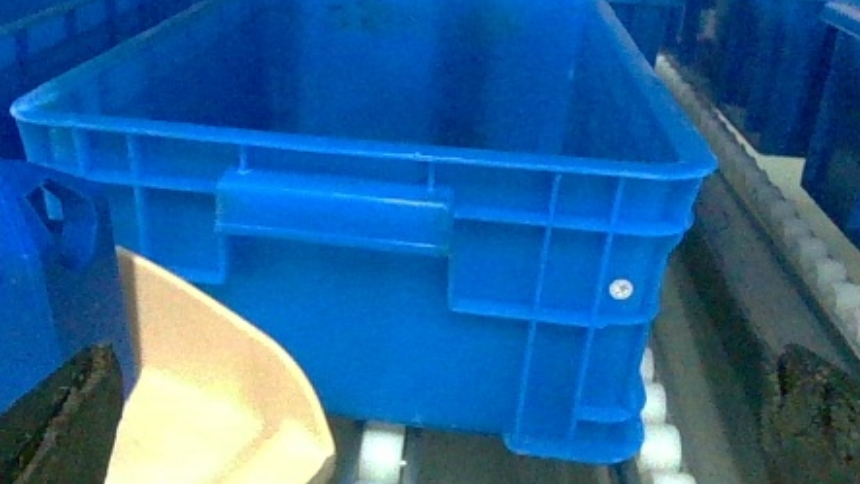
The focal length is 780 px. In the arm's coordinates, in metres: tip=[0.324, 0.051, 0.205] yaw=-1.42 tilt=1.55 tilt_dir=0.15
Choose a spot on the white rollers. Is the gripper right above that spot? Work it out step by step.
White rollers: pixel (662, 465)
Where the gripper would land: below the image
Offset right in the image: about 0.148 m
Offset up in the image: about 0.199 m
Image right, in the arm's axes = (cos(yaw), sin(yaw)) = (cos(-1.42), sin(-1.42)) = (0.150, -0.989)
Image up, in the arm's axes = (-sin(yaw), cos(yaw)) = (0.989, 0.150)
Move = offset right * image right + offset up * image up = 0.148 * (0.150, -0.989) + 0.199 * (0.989, 0.150) = (0.219, -0.117) m
Goal = tip + move = (0.324, 0.051) + (0.219, -0.117) = (0.543, -0.066) m
Length of the move = sqrt(0.219^2 + (-0.117)^2) = 0.248 m
Lined up (within 0.02 m)? 0.248 >= 0.02, so no
